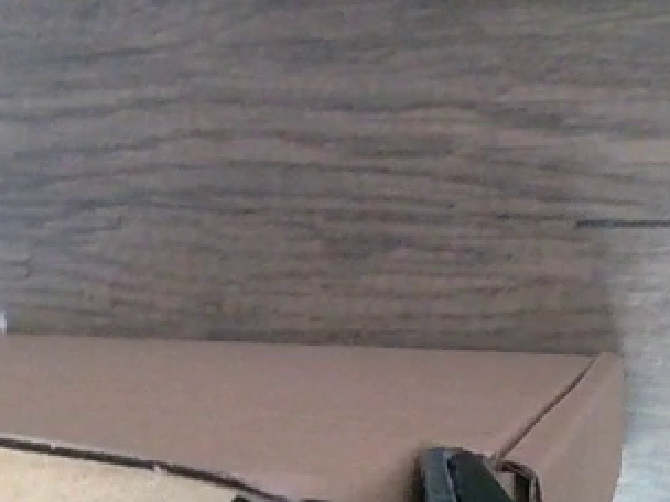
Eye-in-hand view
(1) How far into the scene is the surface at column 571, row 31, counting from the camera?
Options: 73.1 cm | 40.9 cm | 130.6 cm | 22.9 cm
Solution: 22.9 cm
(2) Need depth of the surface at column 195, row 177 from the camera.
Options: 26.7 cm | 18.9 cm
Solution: 26.7 cm
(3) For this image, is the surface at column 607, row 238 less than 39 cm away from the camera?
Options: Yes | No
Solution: Yes
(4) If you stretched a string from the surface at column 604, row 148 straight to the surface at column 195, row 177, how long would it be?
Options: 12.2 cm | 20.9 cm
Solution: 12.2 cm
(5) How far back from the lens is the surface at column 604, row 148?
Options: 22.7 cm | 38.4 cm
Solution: 22.7 cm
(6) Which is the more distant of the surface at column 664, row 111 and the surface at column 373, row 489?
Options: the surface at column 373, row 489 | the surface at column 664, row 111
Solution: the surface at column 664, row 111
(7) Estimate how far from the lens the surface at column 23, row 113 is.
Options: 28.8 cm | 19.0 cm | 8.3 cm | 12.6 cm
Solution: 28.8 cm
